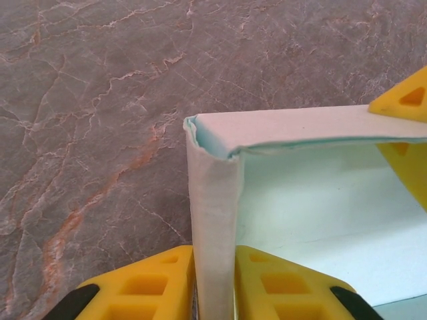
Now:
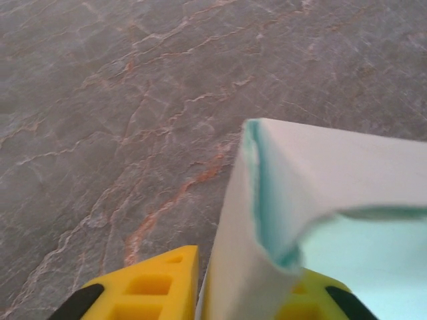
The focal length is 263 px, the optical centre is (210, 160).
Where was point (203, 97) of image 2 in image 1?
[131, 74]
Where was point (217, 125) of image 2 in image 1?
[150, 105]
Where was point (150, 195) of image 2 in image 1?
[73, 188]
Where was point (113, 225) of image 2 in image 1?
[25, 229]
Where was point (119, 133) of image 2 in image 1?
[26, 118]
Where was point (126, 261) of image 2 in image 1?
[46, 271]
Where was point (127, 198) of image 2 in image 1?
[42, 195]
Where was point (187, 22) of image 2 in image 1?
out of view
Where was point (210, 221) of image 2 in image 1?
[149, 211]
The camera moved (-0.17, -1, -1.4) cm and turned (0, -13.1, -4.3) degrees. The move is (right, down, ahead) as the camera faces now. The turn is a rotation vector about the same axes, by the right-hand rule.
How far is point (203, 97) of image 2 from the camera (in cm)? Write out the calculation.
Same point in image 1: (131, 74)
Lens distortion: small
Corrected for the turn = (131, 74) rotated by (0, 13.1, 4.3) degrees = (200, 74)
Disparity in y = 74 - 97 = -23 px
Pixels from centre = 74 - 160 = -86 px
Depth = (focal length × move down - pixels from centre × move ahead) / disparity = (263 × (-1) - (-86) × (-1.4)) / (-23) = (-263 - 120.4) / (-23) = -383.4 / (-23) = 16.7 cm
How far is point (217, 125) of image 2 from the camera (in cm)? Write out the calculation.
Same point in image 1: (150, 105)
Lens distortion: small
Corrected for the turn = (150, 105) rotated by (0, 13.1, 4.3) degrees = (215, 104)
Disparity in y = 104 - 125 = -21 px
Pixels from centre = 104 - 160 = -56 px
Depth = (focal length × move down - pixels from centre × move ahead) / disparity = (263 × (-1) - (-56) × (-1.4)) / (-21) = (-263 - 78.4) / (-21) = -341.4 / (-21) = 16.3 cm
